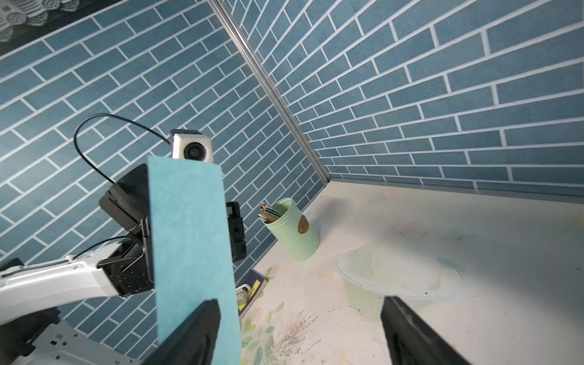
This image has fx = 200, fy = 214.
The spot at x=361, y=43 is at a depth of 447 mm.
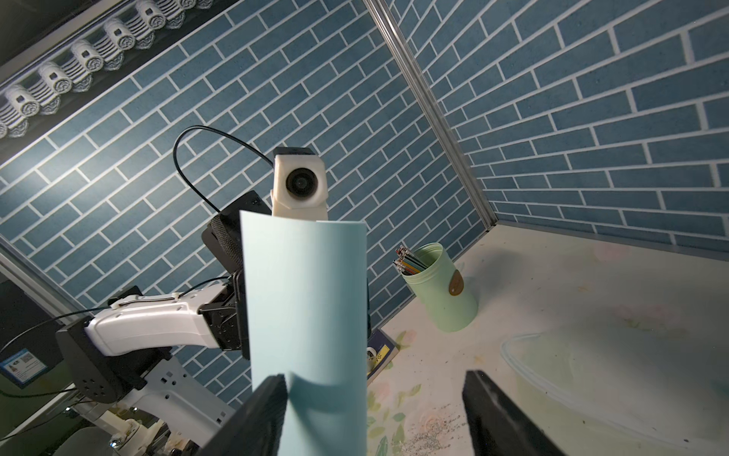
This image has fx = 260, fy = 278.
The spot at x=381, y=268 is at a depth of 795 mm.
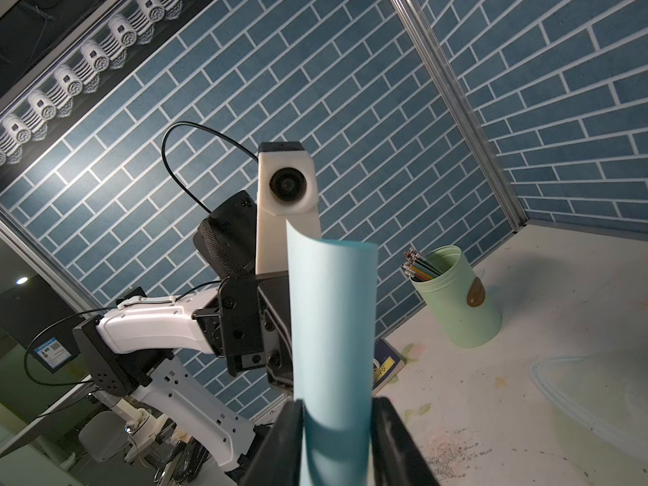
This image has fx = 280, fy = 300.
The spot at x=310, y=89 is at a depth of 659 mm.
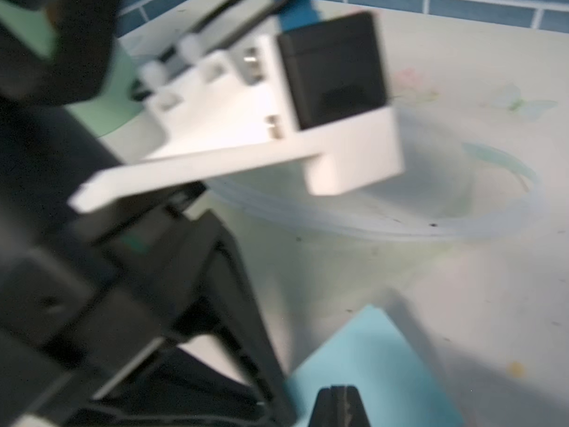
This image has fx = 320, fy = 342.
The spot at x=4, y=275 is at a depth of 71 mm.
